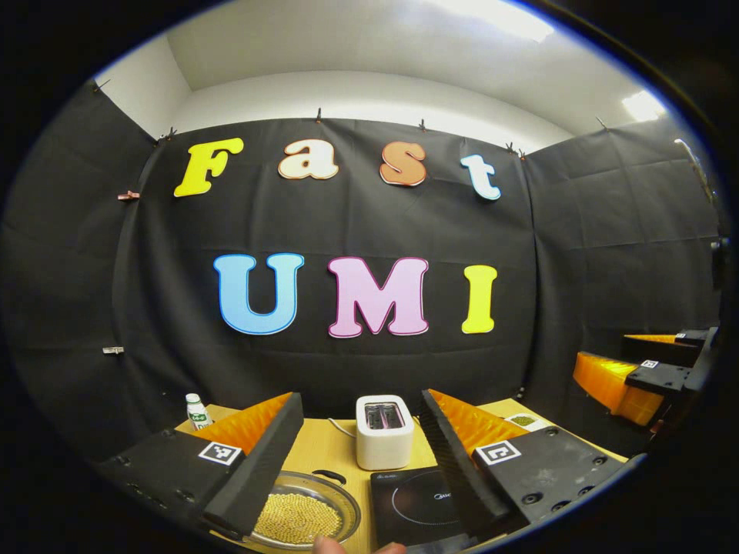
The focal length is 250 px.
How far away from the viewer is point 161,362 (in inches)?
27.20

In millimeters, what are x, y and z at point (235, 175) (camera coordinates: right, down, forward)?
(-516, -456, 783)

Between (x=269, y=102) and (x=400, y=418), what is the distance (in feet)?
4.96

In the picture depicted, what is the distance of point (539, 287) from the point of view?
85.6cm

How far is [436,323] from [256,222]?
755 mm

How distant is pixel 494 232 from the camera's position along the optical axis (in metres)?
0.88

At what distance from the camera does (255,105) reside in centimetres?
85.8

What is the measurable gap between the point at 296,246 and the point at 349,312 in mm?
307

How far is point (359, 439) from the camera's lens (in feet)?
1.32

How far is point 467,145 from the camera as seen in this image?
0.92 m

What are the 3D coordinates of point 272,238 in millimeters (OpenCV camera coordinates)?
(-331, -150, 792)

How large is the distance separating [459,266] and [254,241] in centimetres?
73.9

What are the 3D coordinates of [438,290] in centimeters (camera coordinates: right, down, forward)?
(24.5, 5.4, 84.9)

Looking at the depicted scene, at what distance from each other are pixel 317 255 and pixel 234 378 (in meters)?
0.61

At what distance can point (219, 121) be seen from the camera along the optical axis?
2.726 feet

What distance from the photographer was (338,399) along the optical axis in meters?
0.79

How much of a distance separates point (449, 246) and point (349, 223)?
1.226 ft

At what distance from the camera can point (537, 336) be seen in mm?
810
